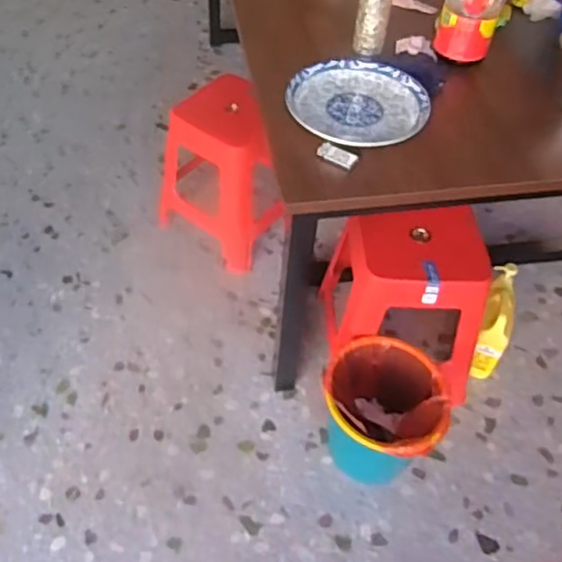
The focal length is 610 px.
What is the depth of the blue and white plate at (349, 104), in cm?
118.7
